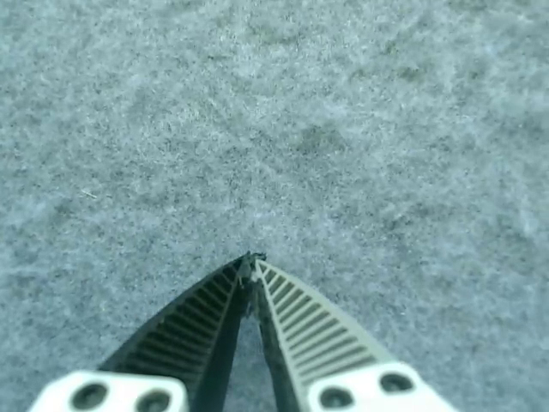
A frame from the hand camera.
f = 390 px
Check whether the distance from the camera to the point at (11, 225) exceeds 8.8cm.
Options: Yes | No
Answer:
Yes
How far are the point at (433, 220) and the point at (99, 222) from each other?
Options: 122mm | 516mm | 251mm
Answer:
122mm
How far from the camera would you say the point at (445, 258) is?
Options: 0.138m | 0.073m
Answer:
0.138m
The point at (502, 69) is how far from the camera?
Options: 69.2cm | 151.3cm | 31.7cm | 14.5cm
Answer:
14.5cm
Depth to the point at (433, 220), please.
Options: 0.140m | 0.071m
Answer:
0.140m
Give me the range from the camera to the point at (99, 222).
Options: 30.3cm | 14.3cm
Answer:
14.3cm
